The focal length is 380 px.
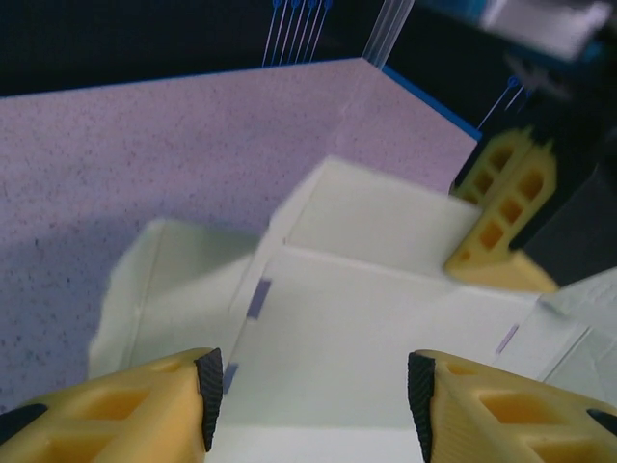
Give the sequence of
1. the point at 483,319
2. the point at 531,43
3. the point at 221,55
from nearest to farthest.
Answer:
1. the point at 531,43
2. the point at 483,319
3. the point at 221,55

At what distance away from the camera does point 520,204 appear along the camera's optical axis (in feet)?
0.442

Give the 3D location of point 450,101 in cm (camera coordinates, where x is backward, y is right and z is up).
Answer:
(-70.4, 26.8, 24.4)

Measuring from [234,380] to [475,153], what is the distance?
14.4 cm

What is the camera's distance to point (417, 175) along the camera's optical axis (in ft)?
1.630

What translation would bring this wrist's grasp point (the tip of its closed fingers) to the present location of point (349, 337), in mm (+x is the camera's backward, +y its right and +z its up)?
(-80, 18, -15)

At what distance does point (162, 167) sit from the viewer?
1.170 feet

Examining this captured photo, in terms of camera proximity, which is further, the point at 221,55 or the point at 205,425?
the point at 221,55

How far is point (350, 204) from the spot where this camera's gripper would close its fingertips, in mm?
60

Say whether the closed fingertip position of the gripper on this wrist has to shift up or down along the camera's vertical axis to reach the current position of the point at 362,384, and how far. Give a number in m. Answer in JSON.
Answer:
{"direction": "down", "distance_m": 0.046}

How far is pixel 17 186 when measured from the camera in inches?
11.49

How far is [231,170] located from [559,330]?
30.6cm

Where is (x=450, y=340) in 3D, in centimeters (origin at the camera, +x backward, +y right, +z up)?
(-19.2, 7.3, -5.6)

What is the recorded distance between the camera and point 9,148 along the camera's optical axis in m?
0.314

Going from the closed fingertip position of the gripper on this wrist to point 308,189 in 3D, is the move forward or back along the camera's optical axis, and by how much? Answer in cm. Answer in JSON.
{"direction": "forward", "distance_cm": 3.2}

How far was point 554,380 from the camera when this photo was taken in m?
0.225

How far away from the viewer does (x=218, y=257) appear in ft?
0.440

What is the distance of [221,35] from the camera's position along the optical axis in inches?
19.61

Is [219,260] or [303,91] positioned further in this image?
[303,91]

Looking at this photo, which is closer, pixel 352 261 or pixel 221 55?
pixel 352 261

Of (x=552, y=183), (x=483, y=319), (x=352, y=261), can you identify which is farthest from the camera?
(x=483, y=319)

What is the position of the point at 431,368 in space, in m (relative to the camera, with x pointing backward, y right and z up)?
(-0.077, 0.026, -0.029)

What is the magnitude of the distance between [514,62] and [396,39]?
0.646m

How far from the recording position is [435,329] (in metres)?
0.184

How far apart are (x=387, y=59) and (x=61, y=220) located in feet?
2.234

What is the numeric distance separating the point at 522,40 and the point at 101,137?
1.199 feet

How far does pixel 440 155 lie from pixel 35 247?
1.638 feet
